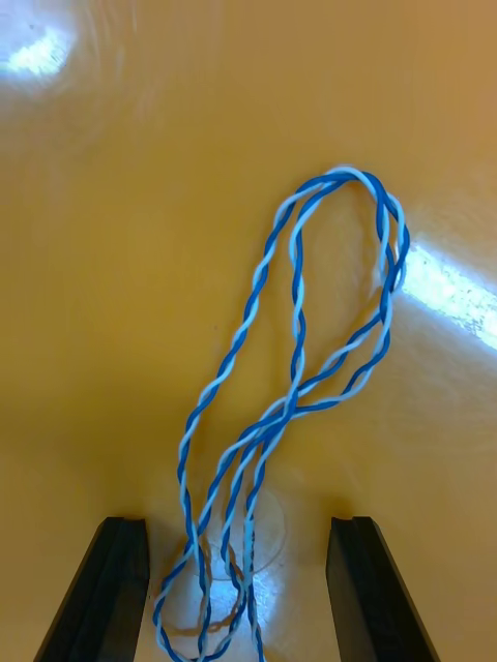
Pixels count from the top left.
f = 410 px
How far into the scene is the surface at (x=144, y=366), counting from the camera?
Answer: Roughly 3.6 in.
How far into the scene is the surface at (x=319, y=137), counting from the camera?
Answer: Roughly 3.2 in.
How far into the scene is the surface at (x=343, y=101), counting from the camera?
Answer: Roughly 3.1 in.
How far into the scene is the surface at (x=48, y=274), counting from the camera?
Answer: Roughly 3.3 in.
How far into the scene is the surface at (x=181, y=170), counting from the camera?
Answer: Roughly 3.2 in.
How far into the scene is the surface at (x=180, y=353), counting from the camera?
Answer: Roughly 3.6 in.
